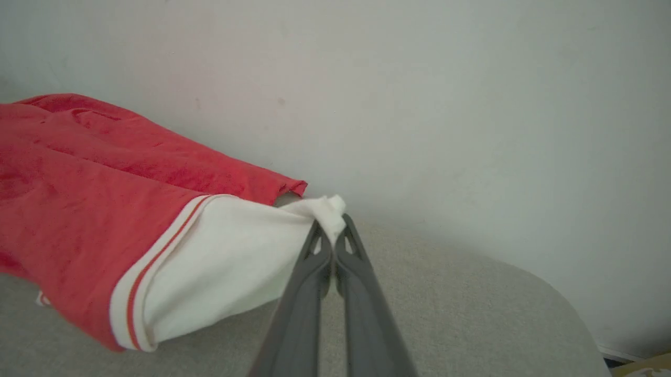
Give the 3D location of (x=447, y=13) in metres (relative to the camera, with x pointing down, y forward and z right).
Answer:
(-0.196, 0.253, 0.111)

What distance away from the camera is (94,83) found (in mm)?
404

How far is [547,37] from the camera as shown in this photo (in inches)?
9.64

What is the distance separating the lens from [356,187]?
1.367 ft

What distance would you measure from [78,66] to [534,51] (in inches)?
24.91

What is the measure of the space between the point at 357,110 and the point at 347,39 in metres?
0.081

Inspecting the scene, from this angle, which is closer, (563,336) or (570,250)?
(563,336)

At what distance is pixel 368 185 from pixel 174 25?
0.336 metres

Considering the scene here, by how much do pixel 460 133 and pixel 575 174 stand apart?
6.23 inches

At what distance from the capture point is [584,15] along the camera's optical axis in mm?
227

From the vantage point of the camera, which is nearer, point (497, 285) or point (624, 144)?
point (497, 285)

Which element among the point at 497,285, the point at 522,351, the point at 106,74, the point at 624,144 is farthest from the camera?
the point at 106,74

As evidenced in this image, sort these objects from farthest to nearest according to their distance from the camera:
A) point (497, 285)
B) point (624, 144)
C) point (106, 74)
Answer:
point (106, 74) > point (624, 144) > point (497, 285)

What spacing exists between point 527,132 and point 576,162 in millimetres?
78

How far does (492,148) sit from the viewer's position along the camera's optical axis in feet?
1.074

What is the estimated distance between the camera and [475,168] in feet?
1.146

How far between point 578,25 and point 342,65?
237 millimetres

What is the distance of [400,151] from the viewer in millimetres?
359

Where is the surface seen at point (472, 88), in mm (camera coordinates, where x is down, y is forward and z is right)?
(-137, 291, 154)

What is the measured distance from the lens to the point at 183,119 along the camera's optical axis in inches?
16.12

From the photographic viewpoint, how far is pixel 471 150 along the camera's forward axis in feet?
1.100

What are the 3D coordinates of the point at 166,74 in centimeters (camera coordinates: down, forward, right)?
(-19.5, 36.5, -24.6)

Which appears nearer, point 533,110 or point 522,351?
point 522,351
